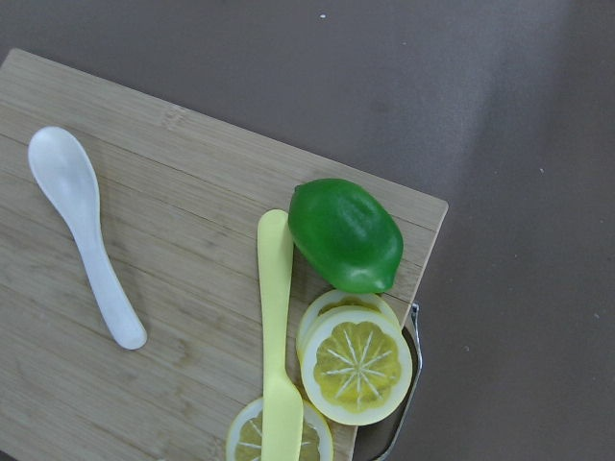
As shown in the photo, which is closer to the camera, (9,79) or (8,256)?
(8,256)

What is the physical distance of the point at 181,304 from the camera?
0.272m

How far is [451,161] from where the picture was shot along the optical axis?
28.7 centimetres

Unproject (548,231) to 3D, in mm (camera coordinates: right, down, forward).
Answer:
(146, 2, 272)

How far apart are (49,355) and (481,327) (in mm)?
265

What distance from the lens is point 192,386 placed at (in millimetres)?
261

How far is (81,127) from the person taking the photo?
1.008 ft

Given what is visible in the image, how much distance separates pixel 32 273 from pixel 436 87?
294 mm

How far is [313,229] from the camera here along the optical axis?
0.229m

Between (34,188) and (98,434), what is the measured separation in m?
0.166

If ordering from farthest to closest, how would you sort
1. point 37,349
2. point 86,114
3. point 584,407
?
point 86,114, point 37,349, point 584,407

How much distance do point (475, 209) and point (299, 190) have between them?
11.6cm

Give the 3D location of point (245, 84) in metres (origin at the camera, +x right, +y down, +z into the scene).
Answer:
(-0.045, -0.102, 0.314)

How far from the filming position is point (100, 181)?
296mm

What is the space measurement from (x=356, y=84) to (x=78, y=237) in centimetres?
20.6

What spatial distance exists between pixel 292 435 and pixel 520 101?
250mm

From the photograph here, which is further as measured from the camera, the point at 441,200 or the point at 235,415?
the point at 441,200

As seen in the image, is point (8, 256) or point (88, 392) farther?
point (8, 256)

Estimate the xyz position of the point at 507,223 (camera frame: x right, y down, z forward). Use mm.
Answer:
(123, -4, 275)

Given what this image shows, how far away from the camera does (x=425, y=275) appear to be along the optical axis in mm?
274

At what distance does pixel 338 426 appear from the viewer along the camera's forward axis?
0.246 meters

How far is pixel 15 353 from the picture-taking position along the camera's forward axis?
0.278 metres

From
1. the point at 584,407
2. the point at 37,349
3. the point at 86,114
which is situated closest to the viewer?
the point at 584,407
